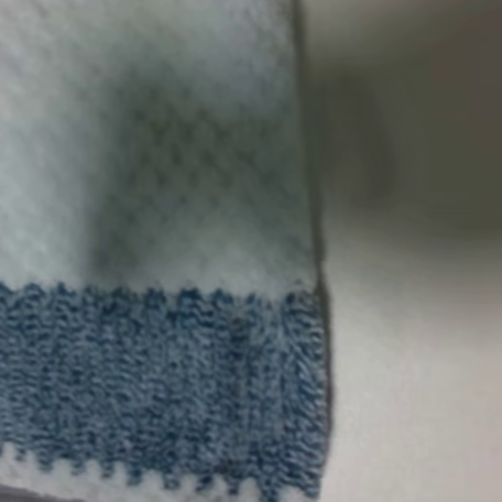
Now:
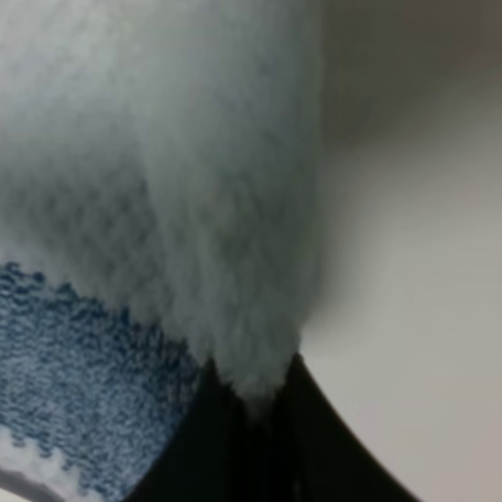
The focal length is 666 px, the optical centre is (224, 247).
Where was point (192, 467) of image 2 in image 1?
on the gripper
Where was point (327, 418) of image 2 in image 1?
on the gripper
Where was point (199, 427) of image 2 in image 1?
on the gripper
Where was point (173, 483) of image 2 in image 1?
on the gripper
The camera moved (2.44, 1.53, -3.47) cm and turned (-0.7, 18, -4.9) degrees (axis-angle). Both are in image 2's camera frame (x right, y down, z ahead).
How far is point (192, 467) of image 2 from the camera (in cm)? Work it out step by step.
In image 1: it moves with the camera, so can't triangulate
Depth ≈ 8.7 cm
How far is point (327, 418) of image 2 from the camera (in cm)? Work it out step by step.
In image 1: it moves with the camera, so can't triangulate
Depth ≈ 9.8 cm
